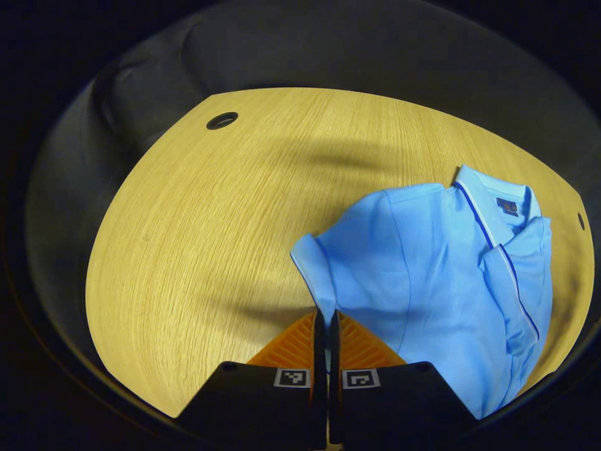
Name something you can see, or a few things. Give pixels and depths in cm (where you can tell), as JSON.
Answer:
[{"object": "pale wood-grain counter", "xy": [208, 238], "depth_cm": 18.8}, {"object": "collar", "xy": [490, 200]}]

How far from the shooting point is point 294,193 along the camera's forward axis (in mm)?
198

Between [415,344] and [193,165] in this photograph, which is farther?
[193,165]

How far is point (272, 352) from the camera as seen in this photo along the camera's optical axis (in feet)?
0.28

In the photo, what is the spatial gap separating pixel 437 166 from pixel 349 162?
0.11m

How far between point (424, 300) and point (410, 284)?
2.1 cm

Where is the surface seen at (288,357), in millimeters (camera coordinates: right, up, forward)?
(-8, -74, 79)

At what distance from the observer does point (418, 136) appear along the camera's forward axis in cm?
21.8

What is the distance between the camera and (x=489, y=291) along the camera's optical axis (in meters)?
0.12

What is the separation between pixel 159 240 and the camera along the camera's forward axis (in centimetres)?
19.5

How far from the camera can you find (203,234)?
0.626ft

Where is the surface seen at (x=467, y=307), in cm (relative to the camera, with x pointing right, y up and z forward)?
(15.1, -8.7, 12.1)

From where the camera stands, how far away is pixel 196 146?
25.8cm

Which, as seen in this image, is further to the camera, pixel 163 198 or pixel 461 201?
pixel 163 198

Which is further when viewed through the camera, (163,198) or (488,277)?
(163,198)

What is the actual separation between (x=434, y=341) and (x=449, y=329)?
0.062 ft

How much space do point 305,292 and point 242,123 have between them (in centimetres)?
28.5

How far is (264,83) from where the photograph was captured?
317 mm
